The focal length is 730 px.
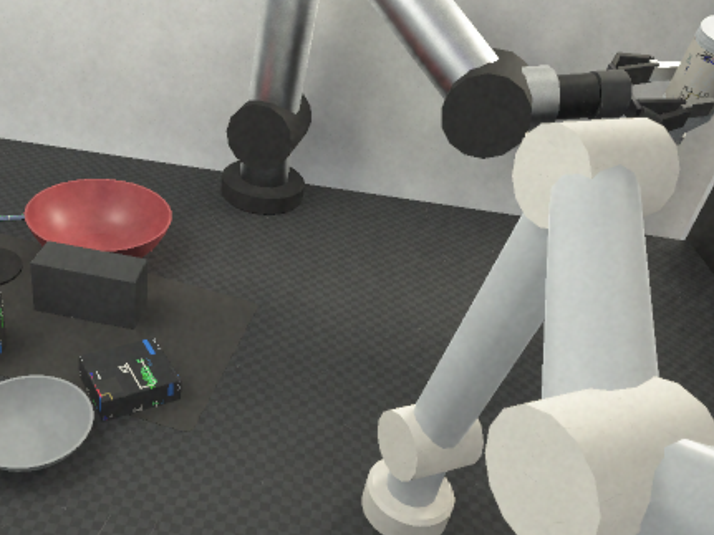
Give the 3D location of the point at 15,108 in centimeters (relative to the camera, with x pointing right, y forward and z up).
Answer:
(-59.0, 120.3, 27.6)

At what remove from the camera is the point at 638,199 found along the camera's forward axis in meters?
0.42

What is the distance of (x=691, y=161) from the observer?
128.5 cm

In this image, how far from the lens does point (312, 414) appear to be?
77.6 cm

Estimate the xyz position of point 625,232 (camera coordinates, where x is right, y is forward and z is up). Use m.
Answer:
(0.131, 0.383, 0.017)

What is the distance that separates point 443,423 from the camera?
59.1 cm

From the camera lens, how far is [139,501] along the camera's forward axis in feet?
2.09

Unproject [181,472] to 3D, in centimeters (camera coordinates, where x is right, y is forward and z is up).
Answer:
(-16.8, 67.5, -19.7)

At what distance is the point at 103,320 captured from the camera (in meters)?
0.82

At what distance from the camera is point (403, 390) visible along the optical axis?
0.84 meters

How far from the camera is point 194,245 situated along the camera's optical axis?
1.01 m

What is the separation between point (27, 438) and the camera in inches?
26.13
